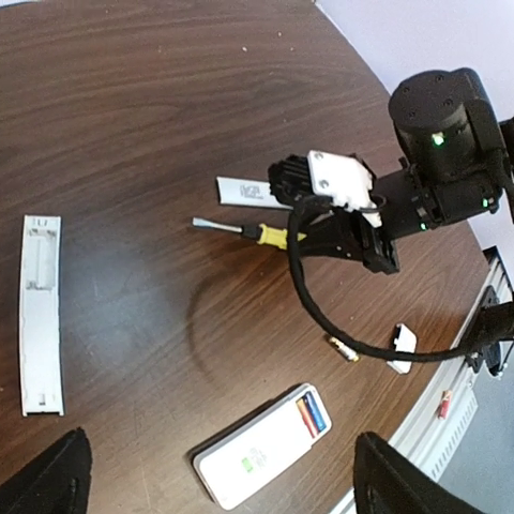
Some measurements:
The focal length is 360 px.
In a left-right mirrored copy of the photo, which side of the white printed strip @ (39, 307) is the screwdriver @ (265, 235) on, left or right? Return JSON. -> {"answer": "left"}
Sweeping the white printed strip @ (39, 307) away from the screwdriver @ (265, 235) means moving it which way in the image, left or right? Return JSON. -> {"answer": "left"}
